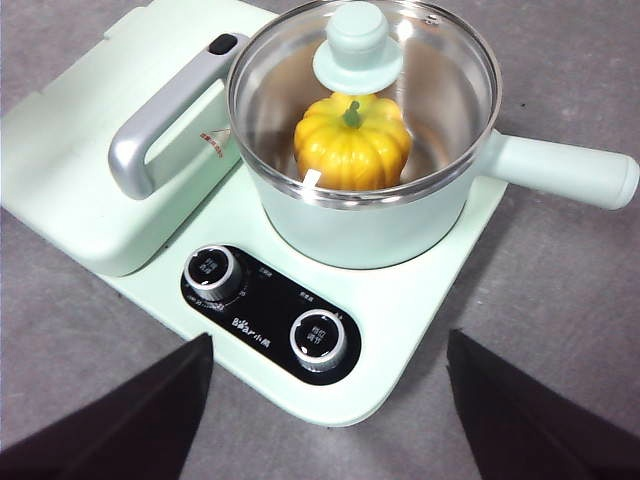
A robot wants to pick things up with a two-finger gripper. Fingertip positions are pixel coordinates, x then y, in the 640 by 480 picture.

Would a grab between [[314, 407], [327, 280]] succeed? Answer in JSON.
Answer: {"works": false, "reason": "blocked"}

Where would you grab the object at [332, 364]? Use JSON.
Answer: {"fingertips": [[277, 319], [366, 368]]}

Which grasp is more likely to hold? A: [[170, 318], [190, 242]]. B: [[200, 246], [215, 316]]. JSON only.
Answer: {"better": "B", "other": "slips"}

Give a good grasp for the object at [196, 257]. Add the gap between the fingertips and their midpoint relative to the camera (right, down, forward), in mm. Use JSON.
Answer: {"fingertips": [[198, 317], [210, 241]], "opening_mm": 56, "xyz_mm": [-84, 27, 305]}

